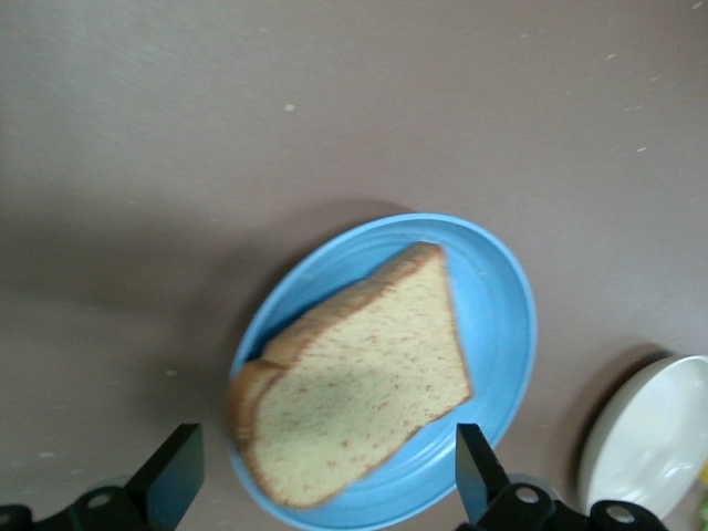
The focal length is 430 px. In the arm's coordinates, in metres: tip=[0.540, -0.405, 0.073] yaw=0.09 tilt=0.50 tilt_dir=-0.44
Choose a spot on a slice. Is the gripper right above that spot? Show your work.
Slice: pixel (367, 367)
Going straight down, the gripper lands at: (293, 372)
Offset right in the picture ~ 0.040 m
Offset up in the picture ~ -0.009 m
Picture right, in the arm's axes = (cos(yaw), sin(yaw)) = (cos(0.09), sin(0.09)) = (0.996, 0.090)
Picture up, in the arm's axes = (-sin(yaw), cos(yaw)) = (-0.090, 0.996)
Move = offset right * picture right + offset up * picture up = 0.040 * (0.996, 0.090) + (-0.009) * (-0.090, 0.996) = (0.041, -0.005) m
Target = tip + move = (0.540, -0.405) + (0.041, -0.005) = (0.581, -0.410) m
Distance to move = sqrt(0.041**2 + (-0.005)**2) = 0.041 m
Lined up (within 0.02 m)? 0.041 >= 0.02, so no
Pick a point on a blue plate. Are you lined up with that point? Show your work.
Blue plate: pixel (492, 298)
Going straight down, the gripper lands at: (293, 372)
Offset right in the picture ~ 0.141 m
Offset up in the picture ~ 0.003 m
Picture right, in the arm's axes = (cos(yaw), sin(yaw)) = (cos(0.09), sin(0.09)) = (0.996, 0.090)
Picture up, in the arm's axes = (-sin(yaw), cos(yaw)) = (-0.090, 0.996)
Move = offset right * picture right + offset up * picture up = 0.141 * (0.996, 0.090) + 0.003 * (-0.090, 0.996) = (0.140, 0.016) m
Target = tip + move = (0.540, -0.405) + (0.140, 0.016) = (0.680, -0.389) m
Distance to move = sqrt(0.140**2 + 0.016**2) = 0.141 m
Lined up (within 0.02 m)? 0.141 >= 0.02, so no
